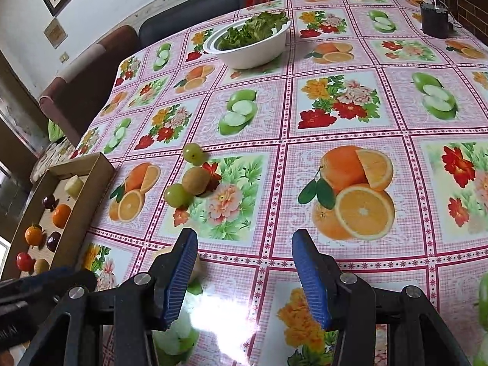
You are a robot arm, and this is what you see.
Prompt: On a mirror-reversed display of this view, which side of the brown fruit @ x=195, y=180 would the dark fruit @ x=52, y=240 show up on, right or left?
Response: right

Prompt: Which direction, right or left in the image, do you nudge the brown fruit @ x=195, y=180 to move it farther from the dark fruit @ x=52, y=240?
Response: right

